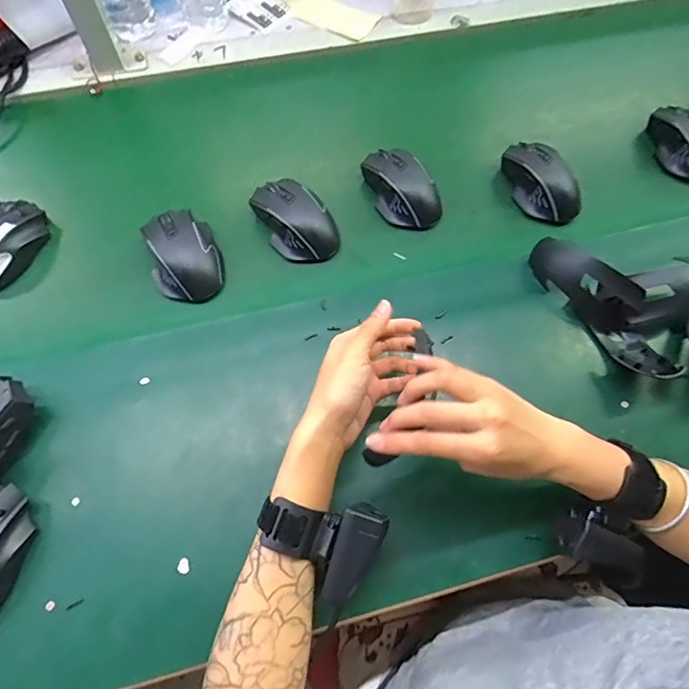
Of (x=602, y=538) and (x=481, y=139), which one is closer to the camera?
(x=602, y=538)

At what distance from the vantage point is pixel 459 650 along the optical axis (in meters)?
0.42

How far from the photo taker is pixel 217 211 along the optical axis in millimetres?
918

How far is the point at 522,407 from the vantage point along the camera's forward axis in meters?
0.36

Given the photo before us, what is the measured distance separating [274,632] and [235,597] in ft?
0.12

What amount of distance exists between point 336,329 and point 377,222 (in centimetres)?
15.4

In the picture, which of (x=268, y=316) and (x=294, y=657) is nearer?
(x=294, y=657)

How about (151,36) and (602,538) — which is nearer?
(602,538)

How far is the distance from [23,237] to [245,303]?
0.26m

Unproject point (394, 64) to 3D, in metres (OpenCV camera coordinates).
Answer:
(0.073, -0.406, 0.688)

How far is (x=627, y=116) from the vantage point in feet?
2.56

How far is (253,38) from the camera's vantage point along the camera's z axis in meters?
0.69

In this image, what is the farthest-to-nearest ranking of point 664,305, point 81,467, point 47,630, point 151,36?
point 151,36 > point 664,305 > point 81,467 > point 47,630

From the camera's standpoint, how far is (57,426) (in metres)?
0.44

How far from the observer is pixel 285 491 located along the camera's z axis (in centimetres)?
35.6

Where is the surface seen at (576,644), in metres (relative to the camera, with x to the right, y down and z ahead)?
(0.146, 0.189, 0.298)

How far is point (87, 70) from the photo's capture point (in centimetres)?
63.0

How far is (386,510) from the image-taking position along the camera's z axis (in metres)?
0.41

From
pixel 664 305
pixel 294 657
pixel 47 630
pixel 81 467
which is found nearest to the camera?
pixel 294 657

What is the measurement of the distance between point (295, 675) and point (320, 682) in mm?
832

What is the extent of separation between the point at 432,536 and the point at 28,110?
775mm

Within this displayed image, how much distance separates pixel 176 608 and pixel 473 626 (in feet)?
0.92

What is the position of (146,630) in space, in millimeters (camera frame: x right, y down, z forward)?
(-159, 230, 382)
